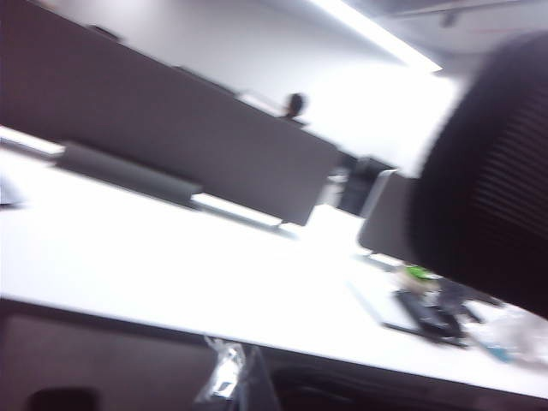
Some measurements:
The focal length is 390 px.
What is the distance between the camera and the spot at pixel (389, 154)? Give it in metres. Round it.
5.83 m.
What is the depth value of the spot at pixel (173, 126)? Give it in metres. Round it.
1.12 m.
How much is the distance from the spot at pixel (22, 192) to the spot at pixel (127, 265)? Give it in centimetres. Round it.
27 cm.
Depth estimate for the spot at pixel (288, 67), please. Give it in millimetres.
5419 mm.
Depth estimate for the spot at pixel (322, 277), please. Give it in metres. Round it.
1.03 m.
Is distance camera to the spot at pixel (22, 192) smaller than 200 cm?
Yes.
